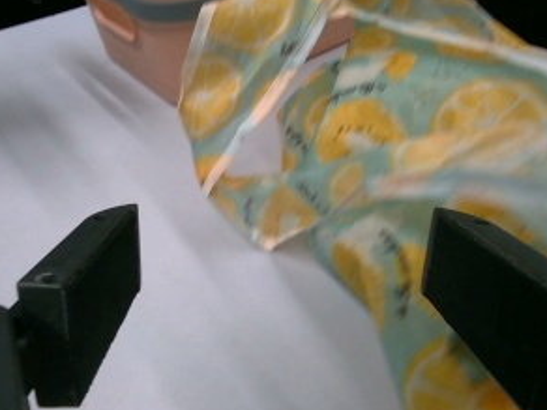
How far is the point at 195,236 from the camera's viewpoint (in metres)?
0.233

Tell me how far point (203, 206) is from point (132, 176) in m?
0.061

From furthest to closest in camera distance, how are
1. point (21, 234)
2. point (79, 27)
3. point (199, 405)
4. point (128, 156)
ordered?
point (79, 27) → point (128, 156) → point (21, 234) → point (199, 405)

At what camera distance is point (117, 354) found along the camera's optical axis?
0.608ft

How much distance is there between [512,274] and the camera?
77 mm

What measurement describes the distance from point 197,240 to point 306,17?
130 mm

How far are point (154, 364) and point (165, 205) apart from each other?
10.2cm

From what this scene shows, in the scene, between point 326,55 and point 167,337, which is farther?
point 326,55

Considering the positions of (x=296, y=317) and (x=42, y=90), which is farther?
(x=42, y=90)

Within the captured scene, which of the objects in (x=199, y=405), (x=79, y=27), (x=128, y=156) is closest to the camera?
(x=199, y=405)

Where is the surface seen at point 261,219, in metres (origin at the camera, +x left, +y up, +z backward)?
(0.007, -0.008, -0.225)

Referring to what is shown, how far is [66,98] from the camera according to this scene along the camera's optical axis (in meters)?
0.352

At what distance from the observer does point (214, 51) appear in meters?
0.203

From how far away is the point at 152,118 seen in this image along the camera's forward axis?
1.053ft

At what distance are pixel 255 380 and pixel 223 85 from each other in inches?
5.68

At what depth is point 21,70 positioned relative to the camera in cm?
39.4

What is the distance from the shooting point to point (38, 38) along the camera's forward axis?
1.464 feet

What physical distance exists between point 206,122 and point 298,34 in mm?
64

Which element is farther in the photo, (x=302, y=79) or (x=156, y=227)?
(x=302, y=79)

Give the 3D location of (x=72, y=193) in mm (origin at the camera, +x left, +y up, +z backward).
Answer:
(135, 8, -263)

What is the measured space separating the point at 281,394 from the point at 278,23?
16.8cm

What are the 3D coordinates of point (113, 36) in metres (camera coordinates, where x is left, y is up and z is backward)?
(0.146, 0.154, -0.357)

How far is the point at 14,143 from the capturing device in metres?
0.307
